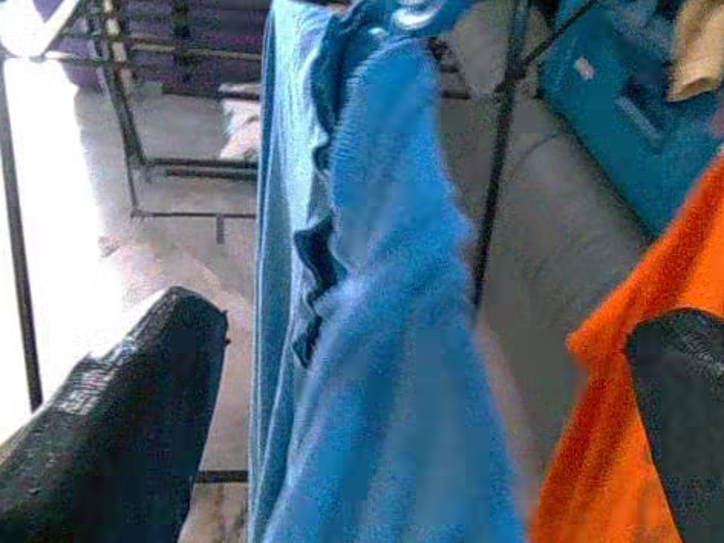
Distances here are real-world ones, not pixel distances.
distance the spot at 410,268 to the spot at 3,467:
61 mm
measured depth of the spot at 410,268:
98 mm
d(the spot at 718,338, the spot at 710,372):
8 mm
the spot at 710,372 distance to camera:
77 mm
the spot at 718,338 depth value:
83 mm
